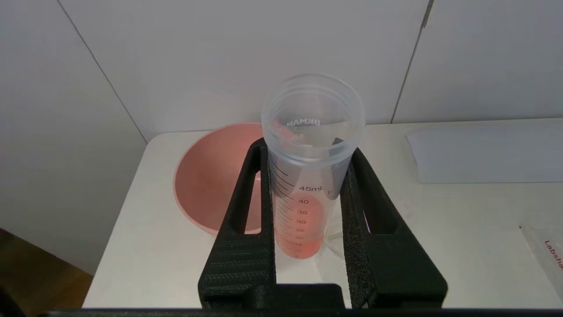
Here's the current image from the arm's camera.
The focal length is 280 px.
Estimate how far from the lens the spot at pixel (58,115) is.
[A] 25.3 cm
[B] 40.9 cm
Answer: [B]
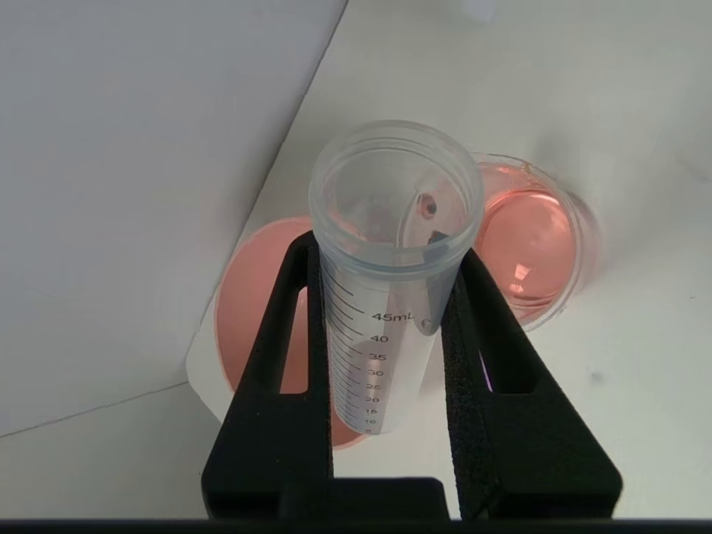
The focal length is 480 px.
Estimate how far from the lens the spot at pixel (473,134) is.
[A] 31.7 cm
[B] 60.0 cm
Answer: [A]
